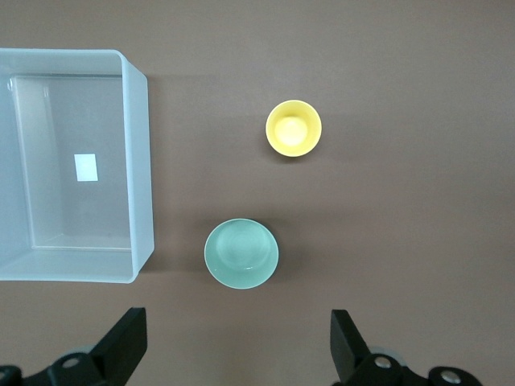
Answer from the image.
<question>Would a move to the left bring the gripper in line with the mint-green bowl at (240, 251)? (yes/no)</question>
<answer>yes</answer>
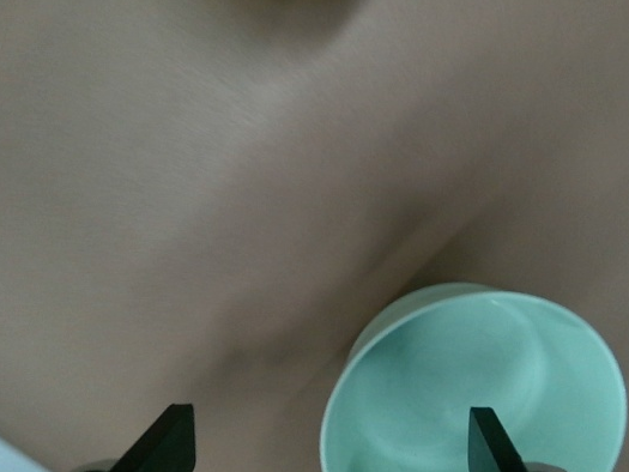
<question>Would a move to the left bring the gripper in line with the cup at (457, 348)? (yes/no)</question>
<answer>no</answer>
